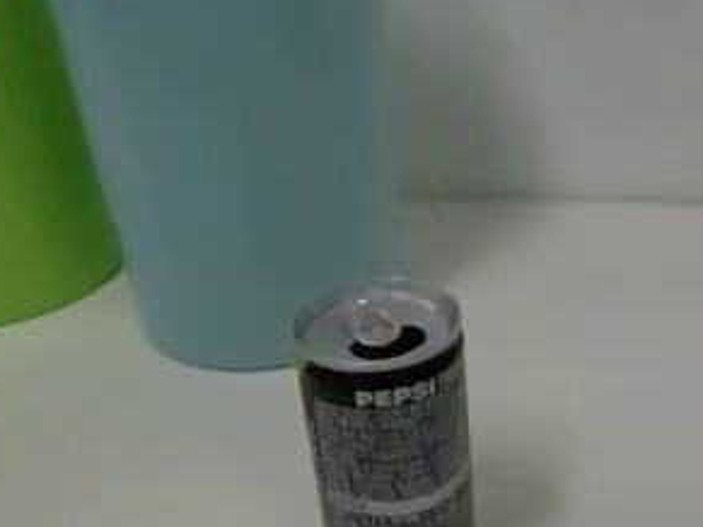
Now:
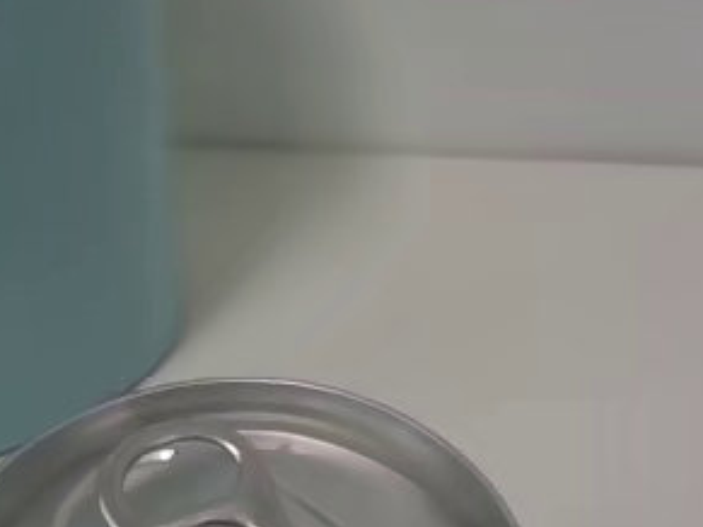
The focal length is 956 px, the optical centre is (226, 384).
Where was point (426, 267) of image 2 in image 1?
[567, 271]
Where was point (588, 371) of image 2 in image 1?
[650, 330]
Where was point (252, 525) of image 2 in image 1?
[388, 313]
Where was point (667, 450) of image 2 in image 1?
[682, 371]
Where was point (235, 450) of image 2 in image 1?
[387, 296]
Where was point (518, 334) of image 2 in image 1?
[613, 310]
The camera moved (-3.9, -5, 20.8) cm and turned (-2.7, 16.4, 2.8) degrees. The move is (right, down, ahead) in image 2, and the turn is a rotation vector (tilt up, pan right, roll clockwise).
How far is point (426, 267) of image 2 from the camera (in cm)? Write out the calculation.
Match in image 1: (567, 271)
Lens distortion: small
Corrected for the turn = (567, 271) rotated by (2.7, -16.4, -2.8) degrees = (275, 223)
Parallax in x = 275 - 426 = -151 px
Pixels from centre = 275 - 226 = 49 px
Depth = (focal length × move right - pixels from centre × move ahead) / parallax = (956 × (-3.9) - 49 × 20.8) / (-151) = (-3728.4 - 1019.2) / (-151) = -4747.6 / (-151) = 31.4 cm
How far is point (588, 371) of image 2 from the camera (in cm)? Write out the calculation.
Match in image 1: (650, 330)
Lens distortion: small
Corrected for the turn = (650, 330) rotated by (2.7, -16.4, -2.8) degrees = (349, 278)
Parallax in x = 349 - 588 = -239 px
Pixels from centre = 349 - 226 = 123 px
Depth = (focal length × move right - pixels from centre × move ahead) / parallax = (956 × (-3.9) - 123 × 20.8) / (-239) = (-3728.4 - 2558.4) / (-239) = -6286.8 / (-239) = 26.3 cm
